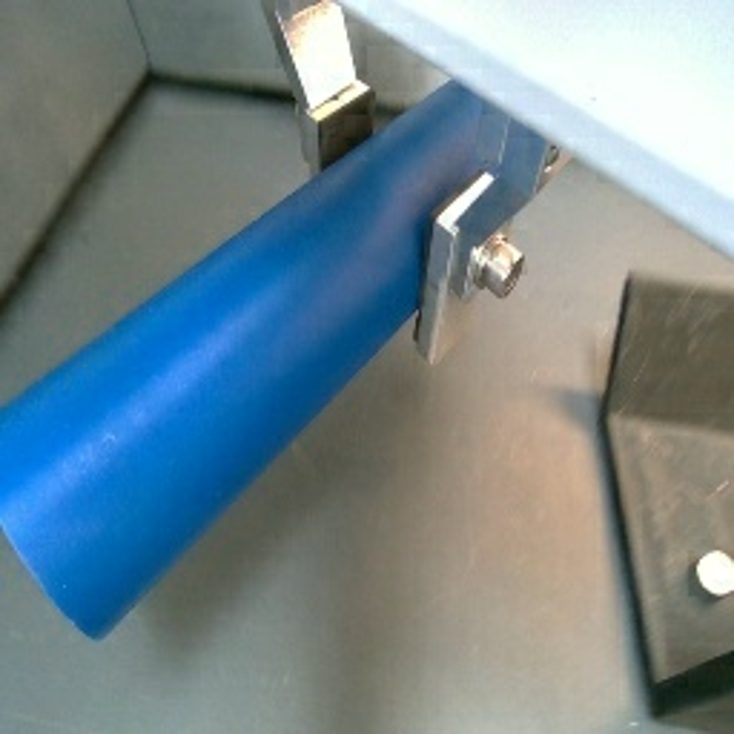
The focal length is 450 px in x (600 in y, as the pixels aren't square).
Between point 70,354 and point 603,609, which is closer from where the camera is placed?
point 603,609

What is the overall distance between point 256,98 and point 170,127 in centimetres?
5.3

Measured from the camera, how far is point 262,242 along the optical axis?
120 millimetres

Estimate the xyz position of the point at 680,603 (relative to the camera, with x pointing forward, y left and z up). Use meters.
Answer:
(0.139, -0.101, -0.055)

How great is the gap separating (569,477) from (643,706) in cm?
5.7

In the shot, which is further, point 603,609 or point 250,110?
point 250,110

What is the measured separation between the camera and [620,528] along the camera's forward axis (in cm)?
15.5

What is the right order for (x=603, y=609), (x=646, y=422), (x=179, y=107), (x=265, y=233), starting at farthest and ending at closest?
1. (x=179, y=107)
2. (x=646, y=422)
3. (x=603, y=609)
4. (x=265, y=233)

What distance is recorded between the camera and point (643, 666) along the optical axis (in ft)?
0.448

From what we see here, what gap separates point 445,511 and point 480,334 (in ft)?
0.219

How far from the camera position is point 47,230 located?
0.686ft

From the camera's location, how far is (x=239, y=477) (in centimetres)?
11.3

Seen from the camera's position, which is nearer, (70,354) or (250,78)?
(70,354)

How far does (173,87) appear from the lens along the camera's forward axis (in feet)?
0.911

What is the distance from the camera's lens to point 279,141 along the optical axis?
0.841ft

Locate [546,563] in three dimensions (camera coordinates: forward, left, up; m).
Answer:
(0.150, -0.063, -0.049)

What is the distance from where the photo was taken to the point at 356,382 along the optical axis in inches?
7.15

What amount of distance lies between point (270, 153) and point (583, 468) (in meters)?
0.197

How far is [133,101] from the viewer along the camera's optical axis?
0.265 m

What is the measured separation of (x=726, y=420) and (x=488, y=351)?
0.293 ft

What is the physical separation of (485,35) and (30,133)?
0.227 meters

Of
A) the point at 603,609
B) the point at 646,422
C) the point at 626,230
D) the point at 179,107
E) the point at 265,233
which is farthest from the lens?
the point at 179,107

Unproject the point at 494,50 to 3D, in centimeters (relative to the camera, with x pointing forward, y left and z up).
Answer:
(6.5, -2.0, 3.5)
